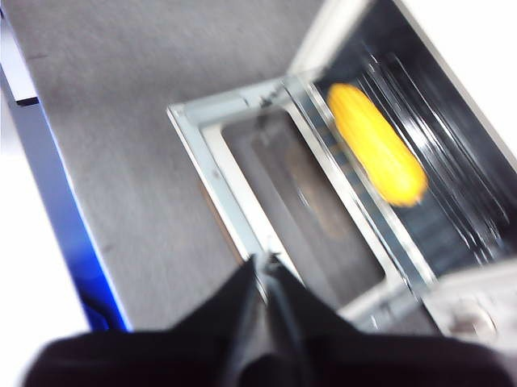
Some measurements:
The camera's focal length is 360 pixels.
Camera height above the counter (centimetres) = 36
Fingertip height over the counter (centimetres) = 23
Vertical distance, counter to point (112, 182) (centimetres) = 0
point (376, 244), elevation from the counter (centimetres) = 3
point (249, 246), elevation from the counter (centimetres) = 4
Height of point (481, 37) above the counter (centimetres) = 22
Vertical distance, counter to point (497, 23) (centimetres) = 24
